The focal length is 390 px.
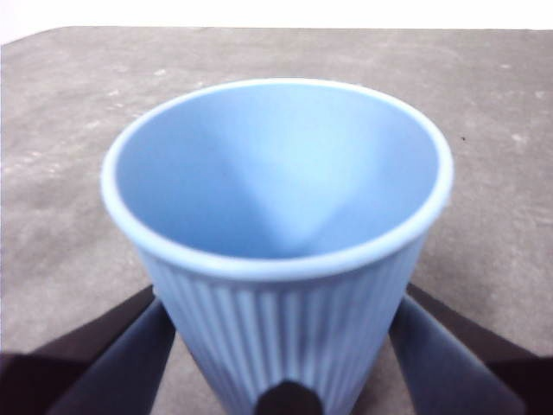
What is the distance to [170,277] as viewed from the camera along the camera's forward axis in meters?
0.068

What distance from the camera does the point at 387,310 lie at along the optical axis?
0.083m

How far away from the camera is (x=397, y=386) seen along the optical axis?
0.163 metres

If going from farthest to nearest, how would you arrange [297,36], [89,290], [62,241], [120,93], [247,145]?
[297,36] → [120,93] → [62,241] → [89,290] → [247,145]

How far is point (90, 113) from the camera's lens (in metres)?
0.425

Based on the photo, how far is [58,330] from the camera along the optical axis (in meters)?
0.204

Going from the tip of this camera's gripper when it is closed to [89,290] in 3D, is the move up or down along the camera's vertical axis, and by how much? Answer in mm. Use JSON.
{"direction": "down", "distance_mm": 22}

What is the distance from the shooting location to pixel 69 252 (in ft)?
0.819

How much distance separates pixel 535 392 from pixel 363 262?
1.47 inches

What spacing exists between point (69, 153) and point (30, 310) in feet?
0.607

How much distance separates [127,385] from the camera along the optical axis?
0.092 meters

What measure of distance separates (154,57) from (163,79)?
0.332 ft

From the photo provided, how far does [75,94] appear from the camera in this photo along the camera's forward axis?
0.476 m

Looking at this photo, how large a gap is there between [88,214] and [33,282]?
0.204ft

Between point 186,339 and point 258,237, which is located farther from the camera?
point 258,237

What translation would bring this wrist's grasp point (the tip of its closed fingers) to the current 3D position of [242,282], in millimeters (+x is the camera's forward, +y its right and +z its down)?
(-73, -6, -14)

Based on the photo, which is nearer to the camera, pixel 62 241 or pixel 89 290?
pixel 89 290

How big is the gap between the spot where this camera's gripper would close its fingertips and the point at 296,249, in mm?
14

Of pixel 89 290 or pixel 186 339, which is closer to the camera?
pixel 186 339

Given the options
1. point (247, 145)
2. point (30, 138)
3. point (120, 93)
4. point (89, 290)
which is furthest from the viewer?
point (120, 93)

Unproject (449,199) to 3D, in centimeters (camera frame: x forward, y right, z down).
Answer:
(25.0, 10.6, -0.4)

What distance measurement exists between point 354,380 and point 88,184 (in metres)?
0.281

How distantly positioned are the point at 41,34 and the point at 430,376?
91.1 cm

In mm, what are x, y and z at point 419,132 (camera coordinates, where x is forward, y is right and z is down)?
(89, 31, -17)

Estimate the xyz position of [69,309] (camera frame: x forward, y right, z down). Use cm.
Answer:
(21.3, -11.6, 5.6)

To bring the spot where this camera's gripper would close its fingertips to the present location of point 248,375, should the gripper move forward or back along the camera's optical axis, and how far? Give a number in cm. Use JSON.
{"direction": "back", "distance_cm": 4.9}

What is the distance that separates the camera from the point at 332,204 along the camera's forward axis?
12.7 cm
